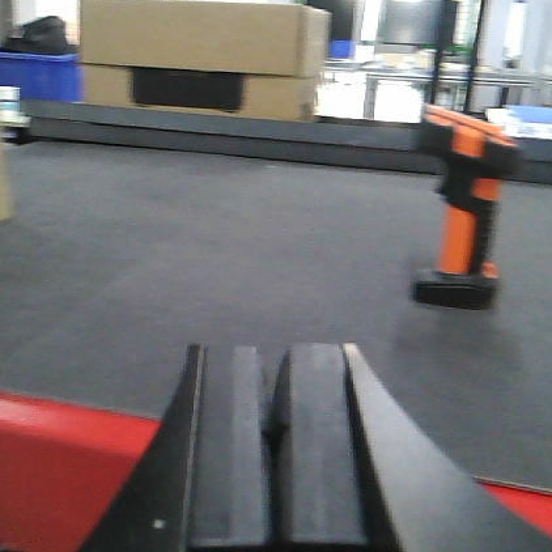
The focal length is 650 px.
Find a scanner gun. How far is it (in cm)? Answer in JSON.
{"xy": [465, 213], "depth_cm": 56.9}
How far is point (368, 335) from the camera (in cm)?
54.2
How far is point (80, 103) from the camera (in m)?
1.269
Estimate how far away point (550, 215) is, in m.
0.922
